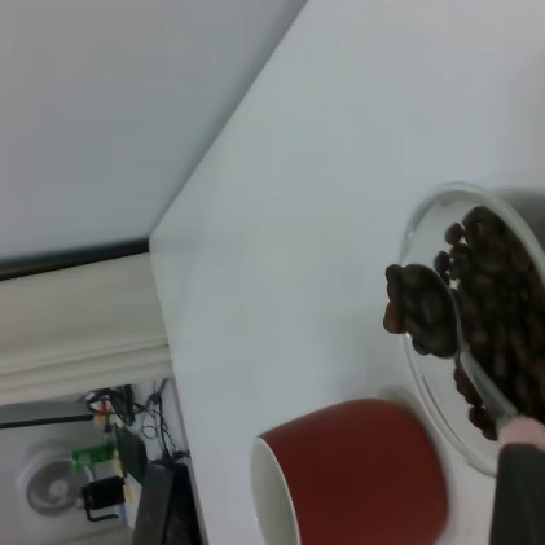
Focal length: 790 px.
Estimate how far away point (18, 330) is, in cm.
99.8
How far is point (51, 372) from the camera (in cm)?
101.0
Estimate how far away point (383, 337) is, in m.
0.464
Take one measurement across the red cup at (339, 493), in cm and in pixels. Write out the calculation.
Physical size ≈ 10.8 cm
Edge pixels: (258, 516), (439, 465)
Apparent size = √((439 − 258)² + (516 − 465)²) = 188 px
